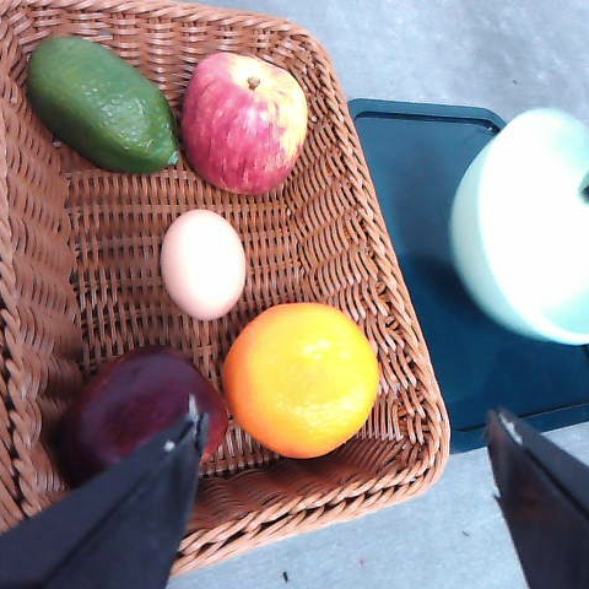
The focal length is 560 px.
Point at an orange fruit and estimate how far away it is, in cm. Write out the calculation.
Pixel: (302, 368)
Edge pixels: (248, 324), (355, 432)
Apparent size = sqrt((355 - 248)^2 + (432 - 324)^2) = 152 px
Physical size ≈ 7.4 cm
Distance = focal length * physical size / apparent size = 560 * 7.4 / 152 = 27.3 cm
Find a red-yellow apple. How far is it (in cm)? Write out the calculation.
Pixel: (244, 104)
Edge pixels: (221, 186), (262, 62)
Apparent size = sqrt((262 - 221)^2 + (186 - 62)^2) = 131 px
Physical size ≈ 7.5 cm
Distance = focal length * physical size / apparent size = 560 * 7.5 / 131 = 32.1 cm
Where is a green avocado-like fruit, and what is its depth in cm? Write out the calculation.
Pixel: (95, 101)
Edge pixels: (74, 148), (133, 68)
Apparent size = sqrt((133 - 74)^2 + (148 - 68)^2) = 99 px
Physical size ≈ 5.4 cm
Distance = focal length * physical size / apparent size = 560 * 5.4 / 99 = 30.5 cm
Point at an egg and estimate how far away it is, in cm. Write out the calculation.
Pixel: (204, 260)
Edge pixels: (203, 210), (203, 319)
Apparent size = 319 - 210 = 109 px
Physical size ≈ 5.9 cm
Distance = focal length * physical size / apparent size = 560 * 5.9 / 109 = 30.3 cm
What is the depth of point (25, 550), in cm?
7.5
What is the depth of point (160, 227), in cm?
32.7
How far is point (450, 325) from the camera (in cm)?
38.8
